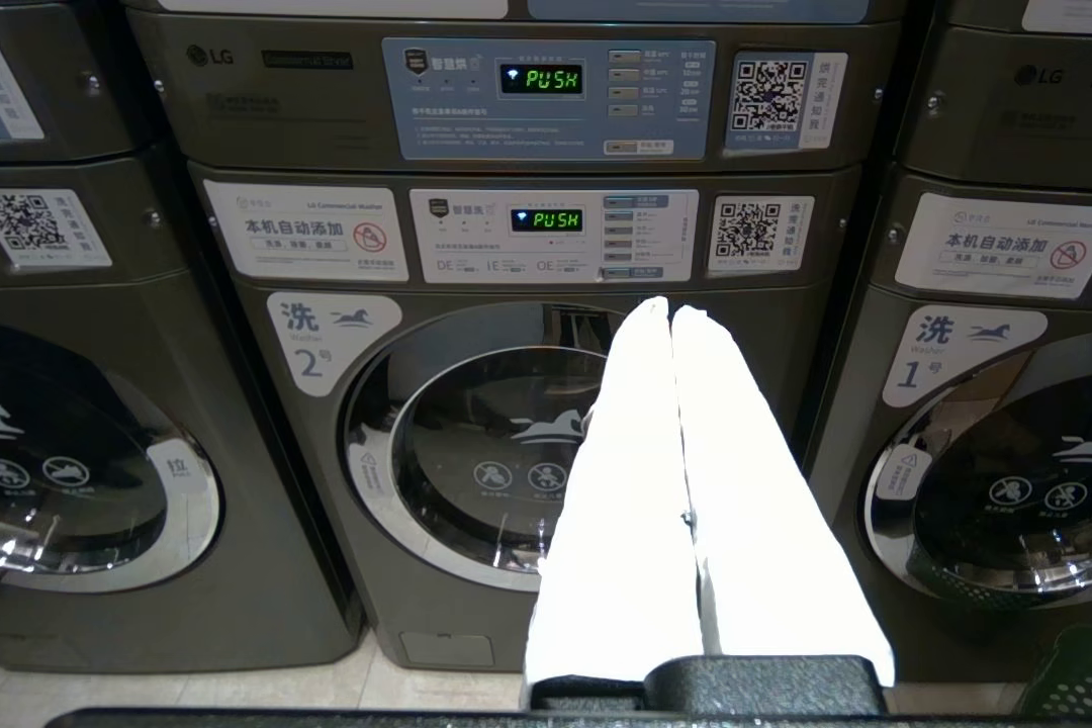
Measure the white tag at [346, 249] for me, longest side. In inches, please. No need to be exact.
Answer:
7 inches.
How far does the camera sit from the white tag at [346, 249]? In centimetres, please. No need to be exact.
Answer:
67 centimetres.
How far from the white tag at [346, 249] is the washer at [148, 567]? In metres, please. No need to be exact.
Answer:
0.68 metres.
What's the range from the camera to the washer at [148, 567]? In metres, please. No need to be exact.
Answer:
0.99 metres.
